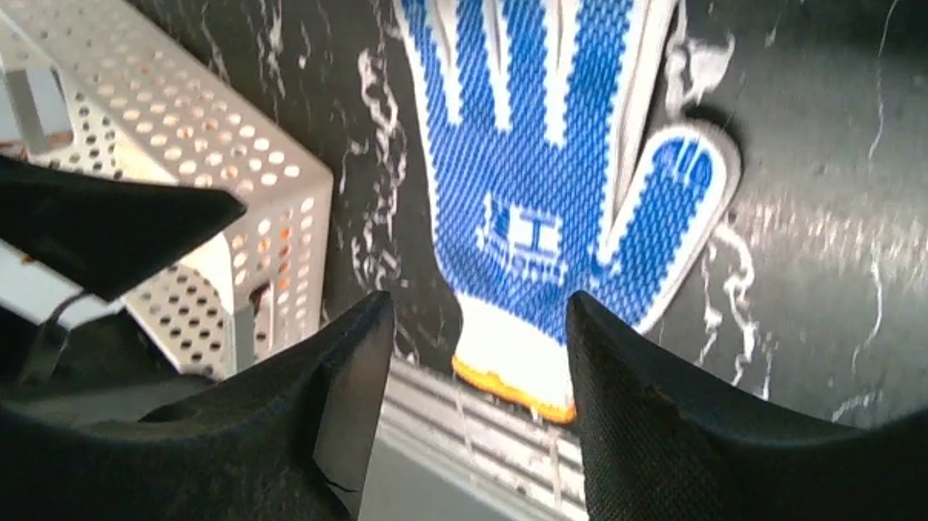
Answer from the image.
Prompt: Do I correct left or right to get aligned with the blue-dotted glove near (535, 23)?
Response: Right.

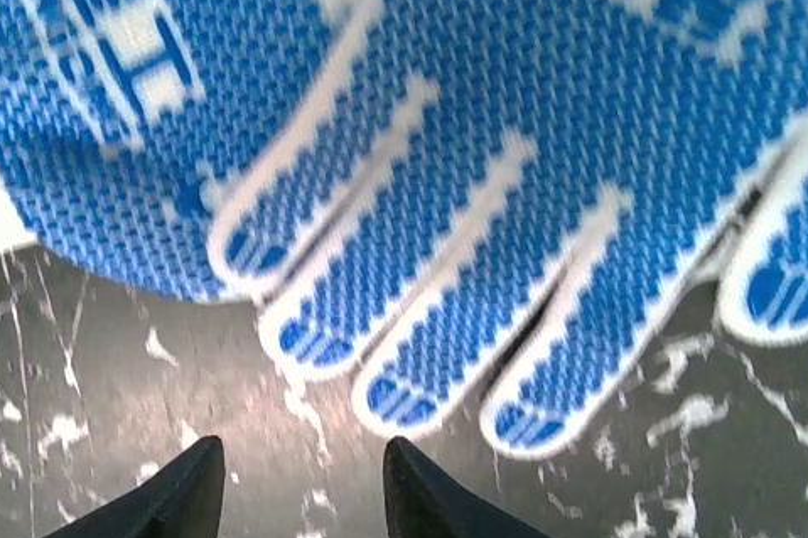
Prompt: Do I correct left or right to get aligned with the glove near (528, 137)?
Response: Right.

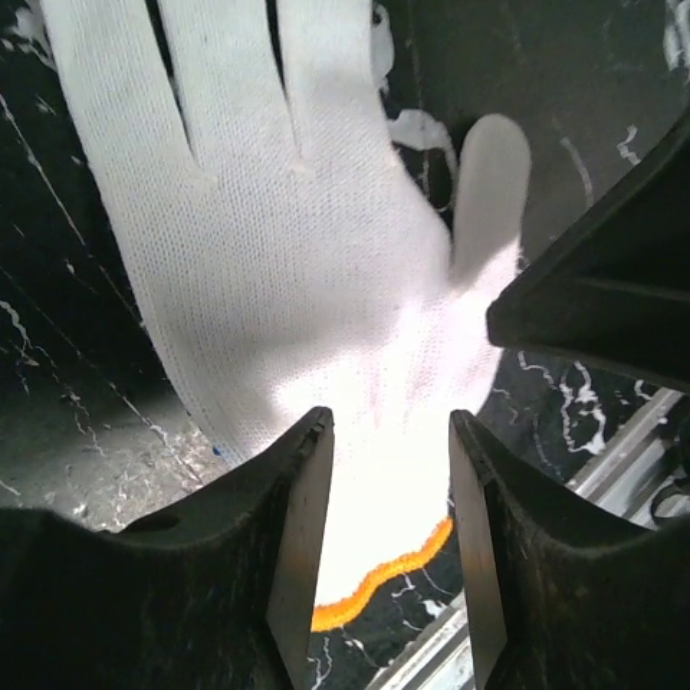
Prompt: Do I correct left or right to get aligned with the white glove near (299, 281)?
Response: Left.

